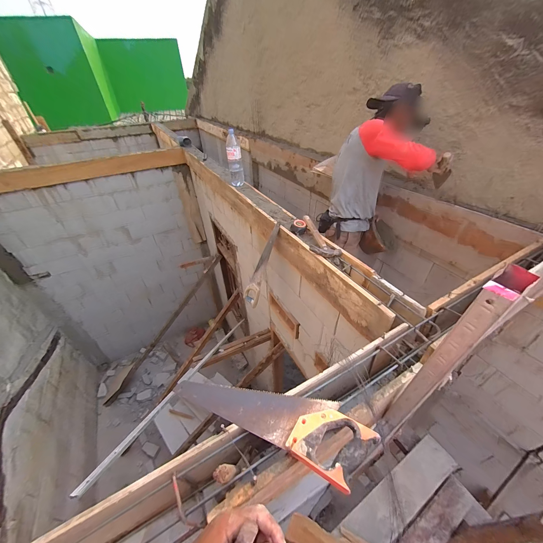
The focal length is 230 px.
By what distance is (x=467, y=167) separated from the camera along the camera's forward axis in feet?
4.104

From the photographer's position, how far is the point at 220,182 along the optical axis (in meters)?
1.764

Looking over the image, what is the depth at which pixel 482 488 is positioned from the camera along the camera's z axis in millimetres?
1525

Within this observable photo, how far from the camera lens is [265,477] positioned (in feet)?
1.371

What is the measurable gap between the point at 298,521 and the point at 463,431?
1.350 m

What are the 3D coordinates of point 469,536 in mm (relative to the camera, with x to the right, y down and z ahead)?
(784, 1049, 918)

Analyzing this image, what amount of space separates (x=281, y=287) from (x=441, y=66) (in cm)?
146.6

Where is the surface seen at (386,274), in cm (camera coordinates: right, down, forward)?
(87.1, 2.5, 176.2)

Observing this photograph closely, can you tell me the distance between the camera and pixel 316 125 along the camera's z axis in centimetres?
207.2

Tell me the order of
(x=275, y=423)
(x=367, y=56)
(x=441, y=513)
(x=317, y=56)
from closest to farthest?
(x=275, y=423)
(x=441, y=513)
(x=367, y=56)
(x=317, y=56)

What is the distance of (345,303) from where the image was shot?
0.861m

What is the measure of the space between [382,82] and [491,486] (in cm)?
268.7

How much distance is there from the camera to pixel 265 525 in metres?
0.279

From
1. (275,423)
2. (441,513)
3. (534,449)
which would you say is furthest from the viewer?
(534,449)

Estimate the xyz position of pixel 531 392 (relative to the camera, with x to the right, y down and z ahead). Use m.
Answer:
(1.335, 0.619, 1.192)

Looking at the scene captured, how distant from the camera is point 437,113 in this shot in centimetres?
130.0

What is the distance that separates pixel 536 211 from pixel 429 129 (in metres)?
0.687

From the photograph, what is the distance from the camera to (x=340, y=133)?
6.194 ft

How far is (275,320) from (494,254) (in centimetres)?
131.2

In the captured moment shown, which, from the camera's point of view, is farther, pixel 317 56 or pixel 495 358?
pixel 317 56

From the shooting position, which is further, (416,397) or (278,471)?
(416,397)

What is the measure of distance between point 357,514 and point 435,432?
122.1cm
